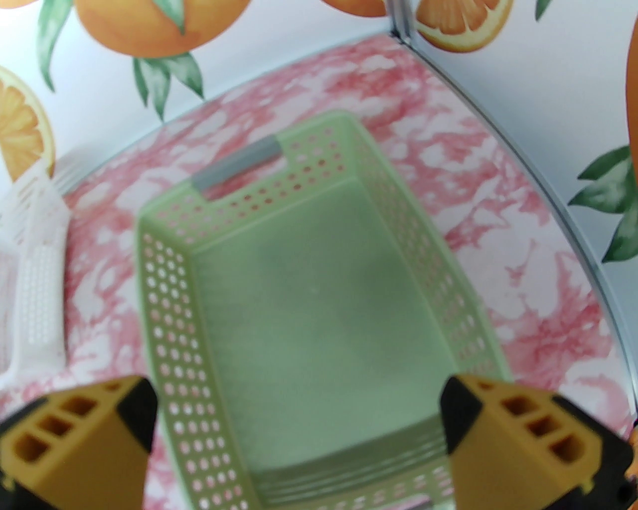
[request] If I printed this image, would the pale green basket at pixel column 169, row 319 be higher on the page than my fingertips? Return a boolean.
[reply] True
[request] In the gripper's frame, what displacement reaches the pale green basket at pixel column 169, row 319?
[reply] Left 10.8 cm, down 8.8 cm, forward 13.5 cm
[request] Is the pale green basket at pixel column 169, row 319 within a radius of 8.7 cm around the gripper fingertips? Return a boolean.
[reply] False
